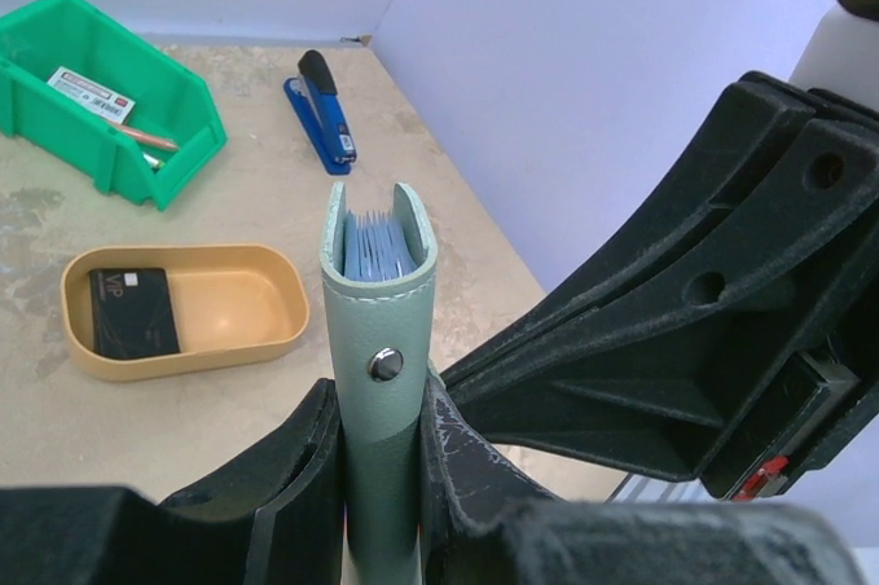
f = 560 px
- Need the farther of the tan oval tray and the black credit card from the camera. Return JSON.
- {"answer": "tan oval tray"}
